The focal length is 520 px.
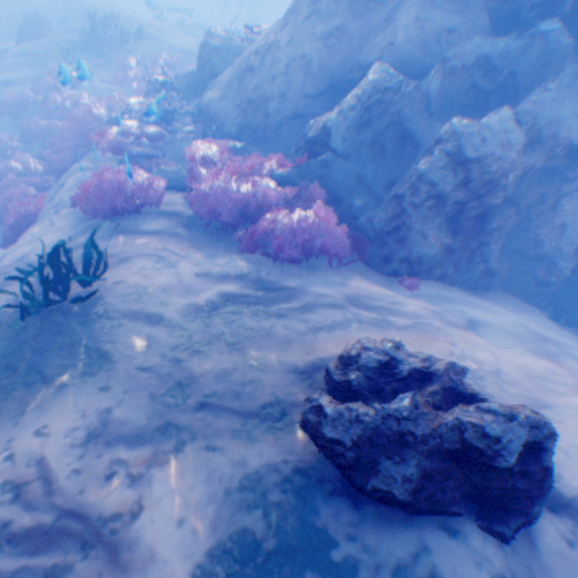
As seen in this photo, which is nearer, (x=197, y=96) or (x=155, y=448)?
(x=155, y=448)

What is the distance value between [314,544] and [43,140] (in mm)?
17062

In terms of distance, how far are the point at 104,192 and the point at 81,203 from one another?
75cm

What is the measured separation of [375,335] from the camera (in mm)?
6563

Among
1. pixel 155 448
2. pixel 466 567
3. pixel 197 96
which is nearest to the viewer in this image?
pixel 466 567

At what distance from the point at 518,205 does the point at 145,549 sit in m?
8.75

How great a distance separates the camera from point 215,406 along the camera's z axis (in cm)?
502

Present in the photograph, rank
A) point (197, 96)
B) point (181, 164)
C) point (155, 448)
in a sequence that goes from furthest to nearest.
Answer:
point (197, 96)
point (181, 164)
point (155, 448)

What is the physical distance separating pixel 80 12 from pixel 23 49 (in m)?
8.93

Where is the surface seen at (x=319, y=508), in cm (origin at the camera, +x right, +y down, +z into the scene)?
(25, 186, 424)

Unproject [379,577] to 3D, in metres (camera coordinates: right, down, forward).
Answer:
(0.71, 2.27, 3.94)

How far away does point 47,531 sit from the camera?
13.1 ft

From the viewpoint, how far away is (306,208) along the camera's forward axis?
9734mm

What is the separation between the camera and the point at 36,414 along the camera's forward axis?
499 cm

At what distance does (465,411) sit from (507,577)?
146cm

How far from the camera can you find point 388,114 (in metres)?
10.3

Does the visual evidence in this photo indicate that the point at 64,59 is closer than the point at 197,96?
No

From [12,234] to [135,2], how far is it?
6941 cm

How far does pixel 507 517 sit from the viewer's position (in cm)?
457

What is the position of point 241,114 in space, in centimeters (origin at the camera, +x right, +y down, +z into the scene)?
(-123, -392, 1291)

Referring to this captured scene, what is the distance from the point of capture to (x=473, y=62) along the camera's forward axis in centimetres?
1076

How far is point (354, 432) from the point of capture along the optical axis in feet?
13.9

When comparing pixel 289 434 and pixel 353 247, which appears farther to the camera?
pixel 353 247
